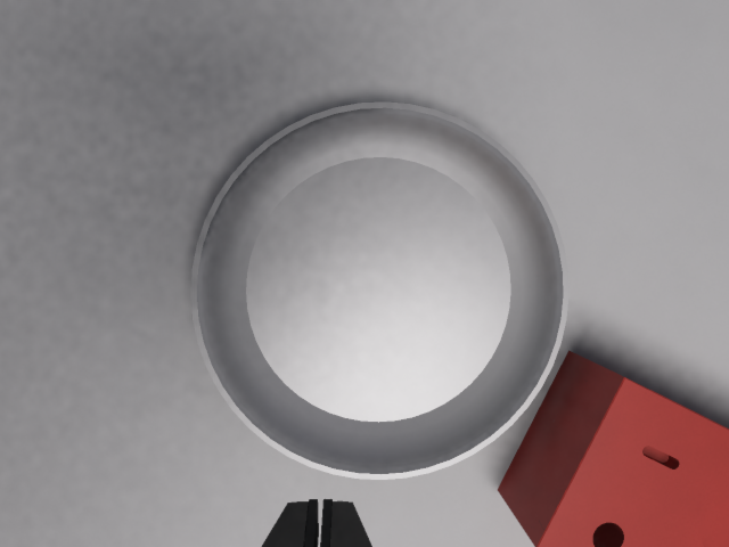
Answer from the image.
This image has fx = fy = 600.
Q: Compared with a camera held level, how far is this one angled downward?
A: about 85 deg
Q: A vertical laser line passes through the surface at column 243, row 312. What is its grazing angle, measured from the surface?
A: about 69 deg
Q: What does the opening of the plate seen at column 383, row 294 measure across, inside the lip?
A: about 19 centimetres
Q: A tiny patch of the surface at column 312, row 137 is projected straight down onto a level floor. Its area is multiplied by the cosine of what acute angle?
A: about 39 deg
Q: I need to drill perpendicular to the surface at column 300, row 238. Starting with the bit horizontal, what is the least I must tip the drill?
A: about 90 deg
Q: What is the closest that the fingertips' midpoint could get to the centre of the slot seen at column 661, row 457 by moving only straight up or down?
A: about 16 centimetres
